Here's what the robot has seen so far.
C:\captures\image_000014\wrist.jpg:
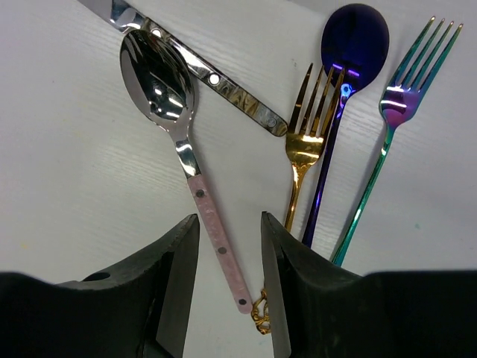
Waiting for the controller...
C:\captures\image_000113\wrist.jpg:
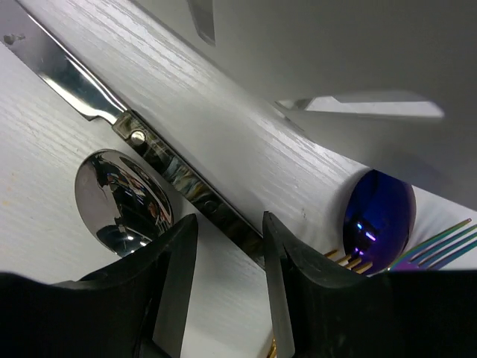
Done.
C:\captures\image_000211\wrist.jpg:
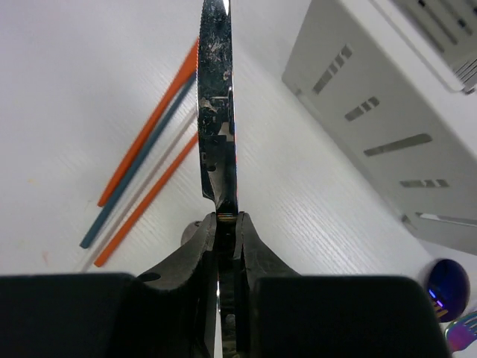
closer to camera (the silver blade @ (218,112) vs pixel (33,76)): silver blade @ (218,112)
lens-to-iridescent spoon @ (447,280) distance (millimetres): 252
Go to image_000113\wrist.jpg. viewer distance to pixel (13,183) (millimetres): 142
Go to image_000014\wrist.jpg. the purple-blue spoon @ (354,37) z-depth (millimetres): 173
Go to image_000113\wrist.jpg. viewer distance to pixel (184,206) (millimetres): 150
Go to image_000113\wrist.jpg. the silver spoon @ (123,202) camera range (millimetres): 119
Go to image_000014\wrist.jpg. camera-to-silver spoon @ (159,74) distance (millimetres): 175
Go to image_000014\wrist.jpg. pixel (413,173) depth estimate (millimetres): 198
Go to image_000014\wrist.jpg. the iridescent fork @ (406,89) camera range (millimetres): 183
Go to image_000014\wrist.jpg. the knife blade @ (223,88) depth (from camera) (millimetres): 194
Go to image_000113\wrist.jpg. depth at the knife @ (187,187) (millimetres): 144
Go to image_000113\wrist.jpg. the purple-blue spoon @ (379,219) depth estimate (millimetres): 145
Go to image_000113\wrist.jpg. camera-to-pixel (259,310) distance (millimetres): 169
